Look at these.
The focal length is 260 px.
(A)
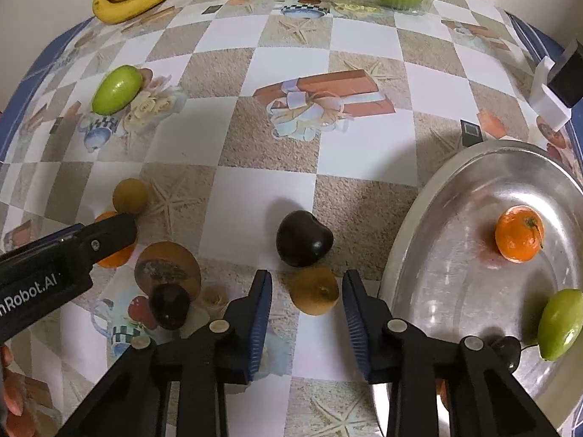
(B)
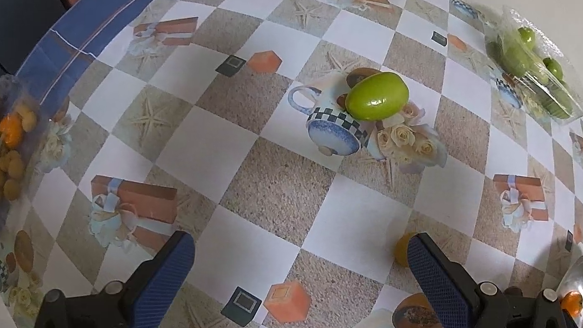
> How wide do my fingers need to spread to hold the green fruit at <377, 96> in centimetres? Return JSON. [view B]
{"value_cm": 3.6}
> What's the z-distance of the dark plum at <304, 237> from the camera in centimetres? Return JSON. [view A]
{"value_cm": 12.9}
